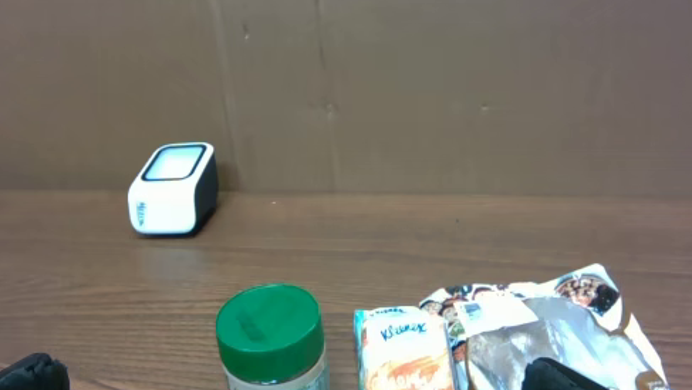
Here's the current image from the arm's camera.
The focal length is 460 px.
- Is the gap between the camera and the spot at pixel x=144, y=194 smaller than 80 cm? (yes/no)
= yes
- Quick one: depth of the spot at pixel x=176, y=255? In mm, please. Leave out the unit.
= 519
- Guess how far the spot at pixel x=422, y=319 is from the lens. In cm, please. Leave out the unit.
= 29.6
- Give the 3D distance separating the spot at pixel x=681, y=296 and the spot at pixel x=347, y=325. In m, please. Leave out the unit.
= 0.274
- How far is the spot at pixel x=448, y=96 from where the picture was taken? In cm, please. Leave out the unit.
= 57.0
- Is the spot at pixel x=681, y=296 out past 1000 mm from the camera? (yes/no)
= no
